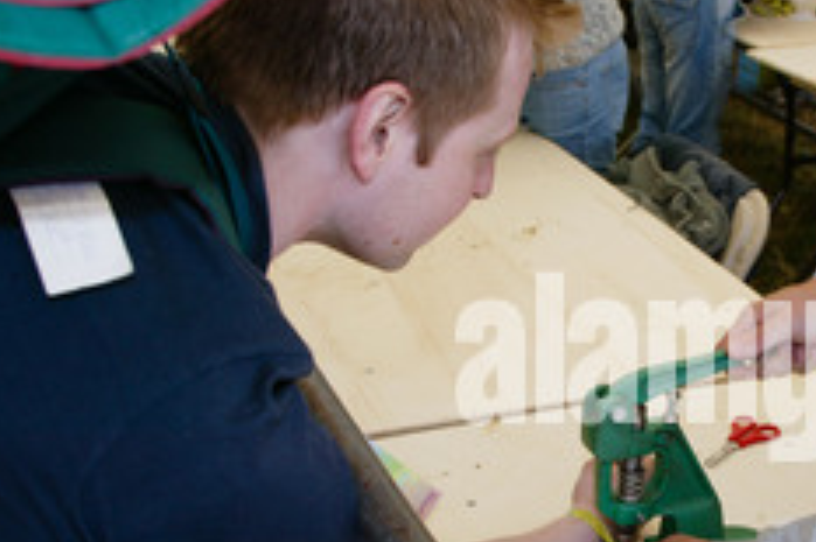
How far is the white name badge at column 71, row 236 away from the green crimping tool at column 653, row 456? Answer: 0.60 metres
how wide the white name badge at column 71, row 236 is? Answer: 0.05 metres
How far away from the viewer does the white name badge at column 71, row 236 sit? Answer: 0.99 metres
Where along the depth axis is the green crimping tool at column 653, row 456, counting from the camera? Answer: 1.46 metres
